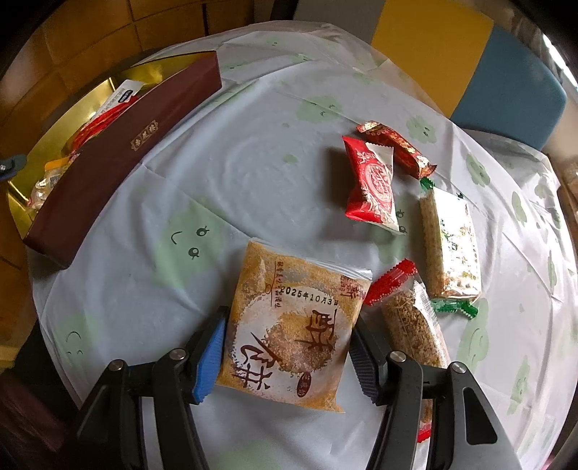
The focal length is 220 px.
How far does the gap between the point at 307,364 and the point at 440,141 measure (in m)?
0.285

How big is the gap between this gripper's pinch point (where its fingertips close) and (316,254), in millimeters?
40

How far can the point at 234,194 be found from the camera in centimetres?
15.0

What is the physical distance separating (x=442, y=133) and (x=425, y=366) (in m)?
0.289

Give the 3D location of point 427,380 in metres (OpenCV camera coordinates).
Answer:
(0.054, 0.049, 0.063)

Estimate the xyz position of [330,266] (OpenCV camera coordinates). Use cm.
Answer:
(2.1, 0.7, 10.6)

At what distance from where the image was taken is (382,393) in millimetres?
61

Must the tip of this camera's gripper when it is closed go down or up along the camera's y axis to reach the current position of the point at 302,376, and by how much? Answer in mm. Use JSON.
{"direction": "down", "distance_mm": 20}

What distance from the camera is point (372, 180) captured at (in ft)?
0.479

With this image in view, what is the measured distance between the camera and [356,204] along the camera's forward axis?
138mm

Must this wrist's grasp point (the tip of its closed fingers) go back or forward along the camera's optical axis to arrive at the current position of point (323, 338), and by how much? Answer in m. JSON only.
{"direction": "back", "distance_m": 0.034}

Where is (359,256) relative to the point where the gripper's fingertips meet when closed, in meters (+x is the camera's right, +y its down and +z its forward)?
(0.046, -0.034, 0.010)

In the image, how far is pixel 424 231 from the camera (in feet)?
0.493

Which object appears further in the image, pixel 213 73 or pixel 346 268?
pixel 213 73

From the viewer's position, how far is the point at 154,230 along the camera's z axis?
13.5 centimetres

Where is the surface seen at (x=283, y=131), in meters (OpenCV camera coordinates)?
(-0.003, -0.109, 0.179)

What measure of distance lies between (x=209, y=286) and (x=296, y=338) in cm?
6.1

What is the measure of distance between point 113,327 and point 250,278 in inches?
4.08

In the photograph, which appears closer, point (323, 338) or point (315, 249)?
point (323, 338)

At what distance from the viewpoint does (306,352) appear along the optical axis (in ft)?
0.307

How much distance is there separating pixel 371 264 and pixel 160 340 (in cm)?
14.1

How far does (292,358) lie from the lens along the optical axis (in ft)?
0.305

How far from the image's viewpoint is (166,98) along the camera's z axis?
5.71 inches

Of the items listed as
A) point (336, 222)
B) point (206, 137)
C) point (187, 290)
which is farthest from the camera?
point (206, 137)

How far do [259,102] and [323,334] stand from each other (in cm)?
22.6

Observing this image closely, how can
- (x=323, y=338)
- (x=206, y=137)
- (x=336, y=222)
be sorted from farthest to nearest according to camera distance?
(x=206, y=137) > (x=336, y=222) > (x=323, y=338)

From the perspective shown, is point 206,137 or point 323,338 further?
point 206,137
